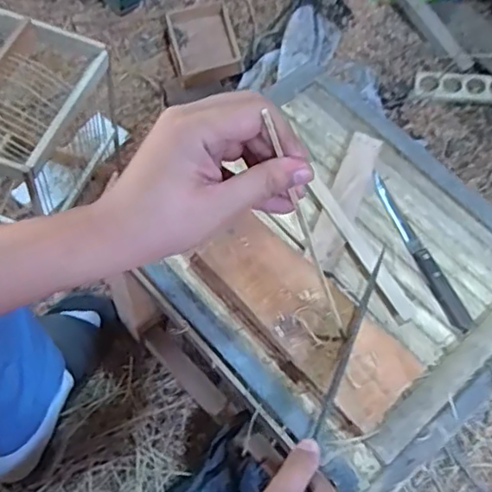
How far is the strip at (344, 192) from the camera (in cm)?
66.4
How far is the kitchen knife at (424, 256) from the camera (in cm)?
64.7
